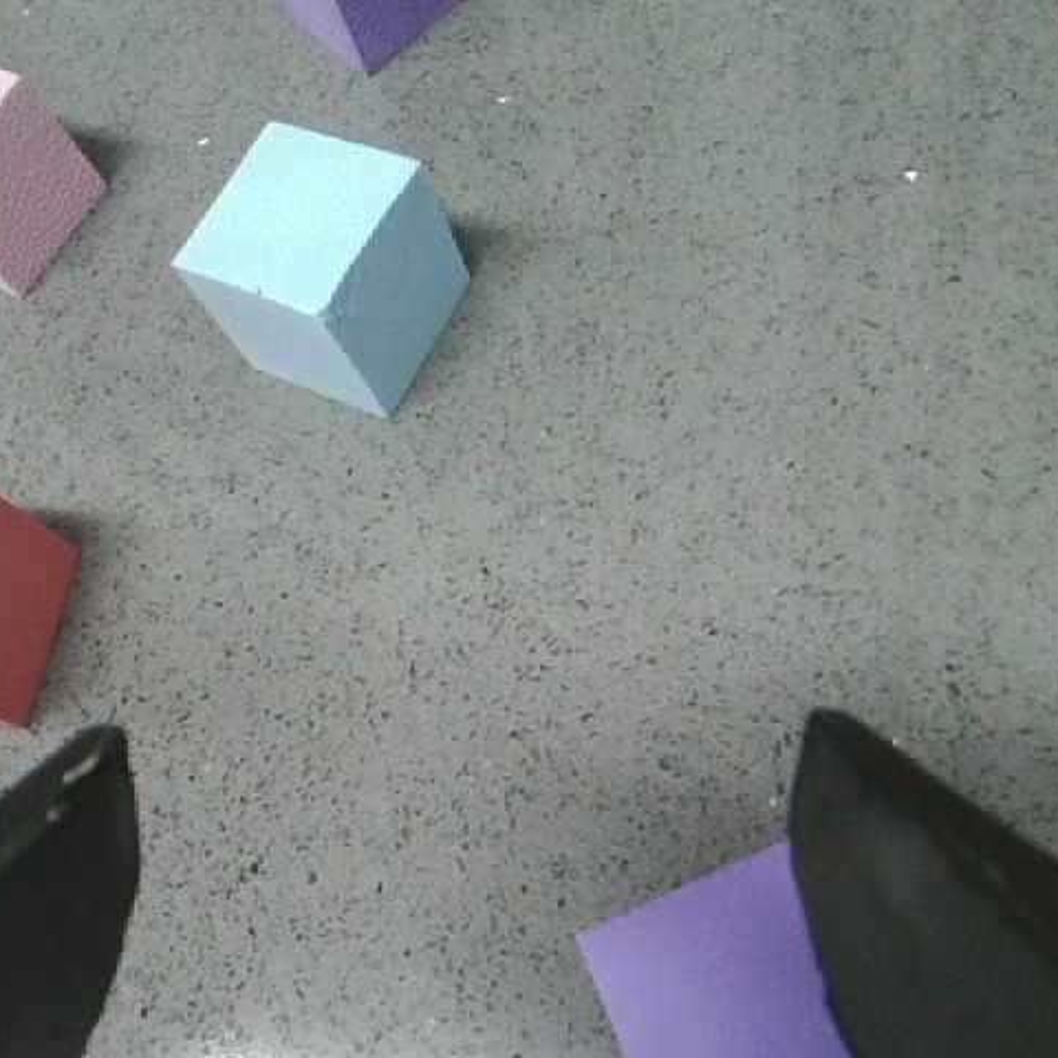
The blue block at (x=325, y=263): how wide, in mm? 83 millimeters
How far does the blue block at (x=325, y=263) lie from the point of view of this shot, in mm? 316 millimeters
